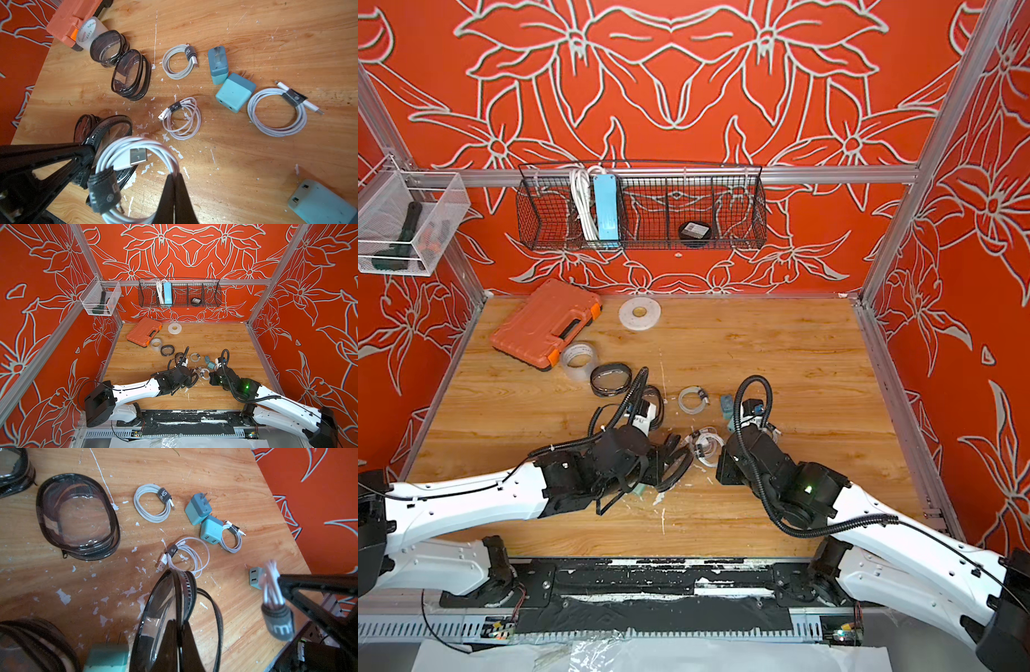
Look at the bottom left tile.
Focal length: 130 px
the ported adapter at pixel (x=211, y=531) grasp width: 0.047 m
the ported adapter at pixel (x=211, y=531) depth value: 0.252 m
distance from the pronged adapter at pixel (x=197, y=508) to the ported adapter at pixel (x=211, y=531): 0.051 m
